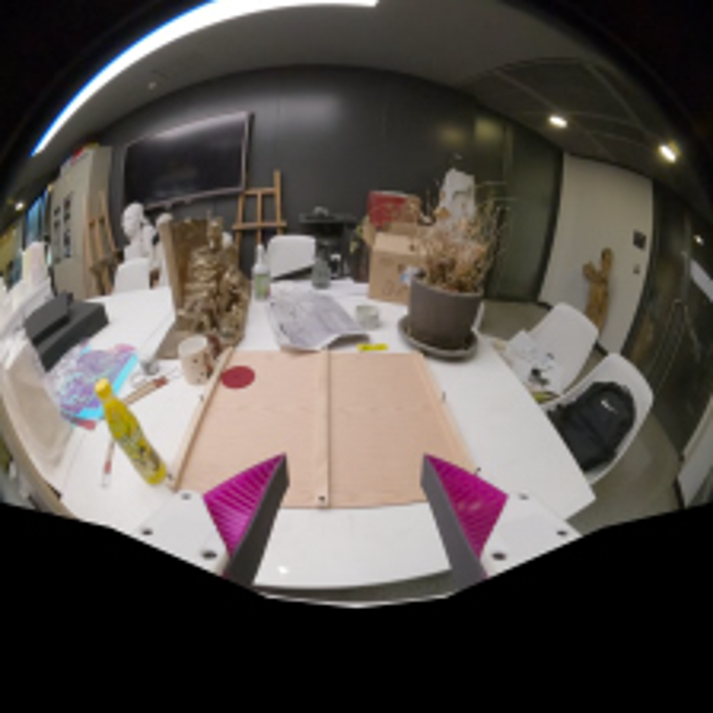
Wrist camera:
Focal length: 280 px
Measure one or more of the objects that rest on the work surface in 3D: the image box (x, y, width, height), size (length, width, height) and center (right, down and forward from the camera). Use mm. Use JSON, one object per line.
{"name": "wooden drawing board", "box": [175, 350, 299, 159], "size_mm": [553, 433, 19], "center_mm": [-70, 119, 583]}

